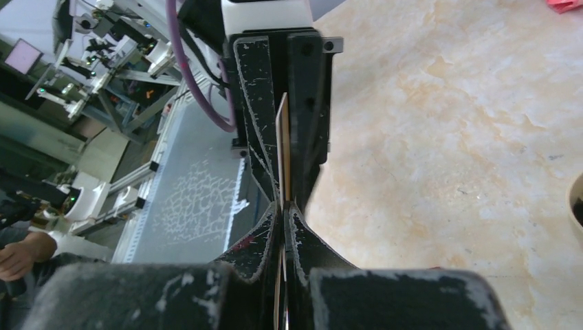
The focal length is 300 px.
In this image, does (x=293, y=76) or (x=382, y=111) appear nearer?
(x=293, y=76)

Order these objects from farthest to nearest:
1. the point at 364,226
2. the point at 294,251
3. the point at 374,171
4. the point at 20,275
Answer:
the point at 20,275 → the point at 374,171 → the point at 364,226 → the point at 294,251

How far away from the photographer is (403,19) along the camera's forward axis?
0.501m

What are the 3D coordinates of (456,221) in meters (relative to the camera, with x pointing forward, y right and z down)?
(0.299, 0.166, 0.055)

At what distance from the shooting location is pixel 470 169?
0.314 meters

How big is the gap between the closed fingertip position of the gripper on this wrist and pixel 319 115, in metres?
0.064

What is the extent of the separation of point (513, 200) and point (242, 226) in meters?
0.375

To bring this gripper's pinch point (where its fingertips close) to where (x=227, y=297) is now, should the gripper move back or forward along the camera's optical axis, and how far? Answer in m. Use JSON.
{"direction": "back", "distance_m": 0.116}

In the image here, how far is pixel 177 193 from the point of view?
28.15 inches

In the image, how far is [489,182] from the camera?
0.296 metres

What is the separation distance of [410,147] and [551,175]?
0.466 feet

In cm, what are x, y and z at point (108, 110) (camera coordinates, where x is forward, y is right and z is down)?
(344.4, -214.5, -66.3)

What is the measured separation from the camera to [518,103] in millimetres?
314

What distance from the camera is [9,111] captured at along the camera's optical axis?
4033 mm

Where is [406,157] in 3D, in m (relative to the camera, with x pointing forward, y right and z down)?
(0.371, 0.143, -0.012)

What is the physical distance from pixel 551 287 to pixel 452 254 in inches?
2.93

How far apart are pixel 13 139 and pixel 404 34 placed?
5.591 meters

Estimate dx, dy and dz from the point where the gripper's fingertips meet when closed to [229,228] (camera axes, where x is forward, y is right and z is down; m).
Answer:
(0.372, -0.104, 0.087)

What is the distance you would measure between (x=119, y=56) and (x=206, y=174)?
3.242 m

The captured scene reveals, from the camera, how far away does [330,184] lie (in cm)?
43.1

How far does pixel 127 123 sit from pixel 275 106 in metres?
4.247

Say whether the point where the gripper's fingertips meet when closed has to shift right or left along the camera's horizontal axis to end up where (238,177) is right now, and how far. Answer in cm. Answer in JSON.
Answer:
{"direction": "left", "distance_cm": 9.9}

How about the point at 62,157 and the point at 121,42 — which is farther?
the point at 62,157

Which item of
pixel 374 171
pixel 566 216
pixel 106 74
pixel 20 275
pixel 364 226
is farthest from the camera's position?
pixel 106 74

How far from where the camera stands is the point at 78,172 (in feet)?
14.286

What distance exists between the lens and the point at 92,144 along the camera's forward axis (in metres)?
4.375

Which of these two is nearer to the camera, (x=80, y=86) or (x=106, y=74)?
(x=106, y=74)
